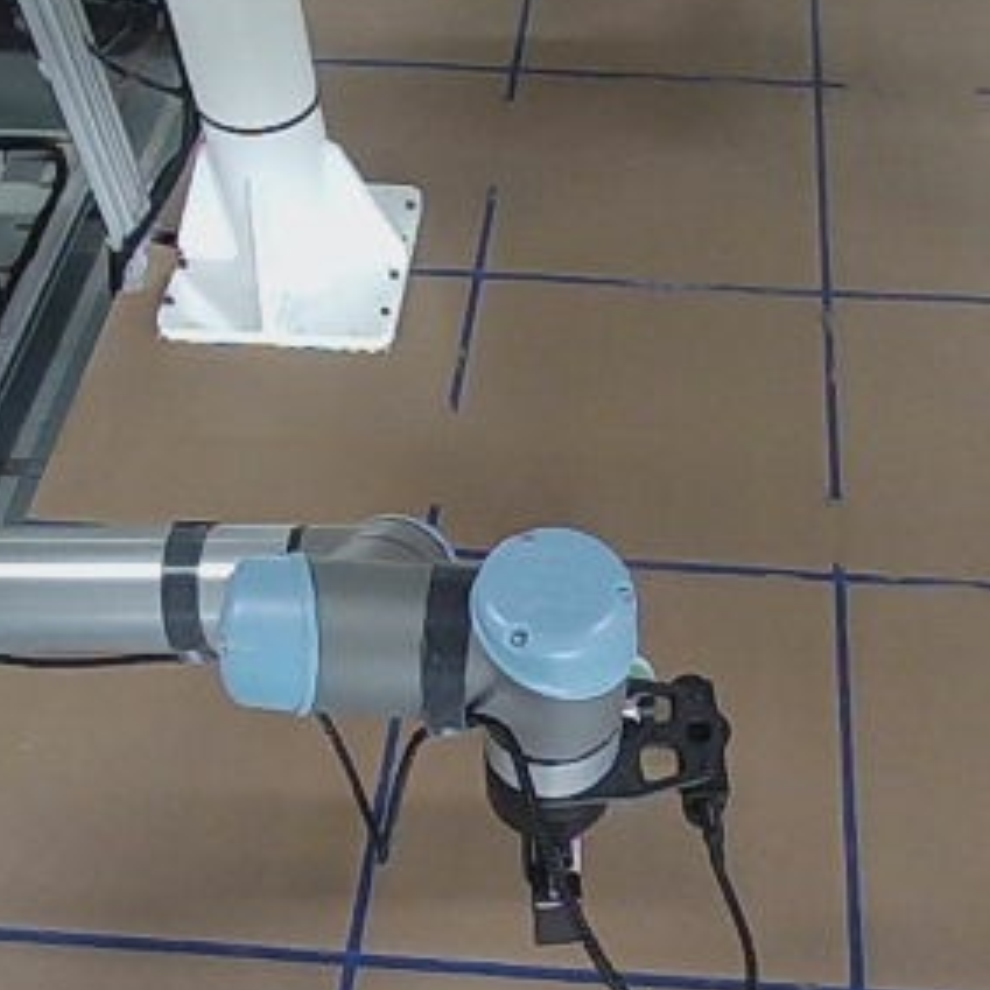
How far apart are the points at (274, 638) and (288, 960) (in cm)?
52.0
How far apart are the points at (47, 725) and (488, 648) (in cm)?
71.8
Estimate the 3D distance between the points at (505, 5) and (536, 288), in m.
0.585
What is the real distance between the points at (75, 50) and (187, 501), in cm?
44.8
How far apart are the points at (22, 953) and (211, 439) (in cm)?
55.3
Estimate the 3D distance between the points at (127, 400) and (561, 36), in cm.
82.2
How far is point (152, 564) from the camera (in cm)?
71.8
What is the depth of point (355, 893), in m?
1.057
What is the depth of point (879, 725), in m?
1.148
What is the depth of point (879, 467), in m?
1.321
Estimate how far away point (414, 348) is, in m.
1.418
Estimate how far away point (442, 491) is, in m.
1.302
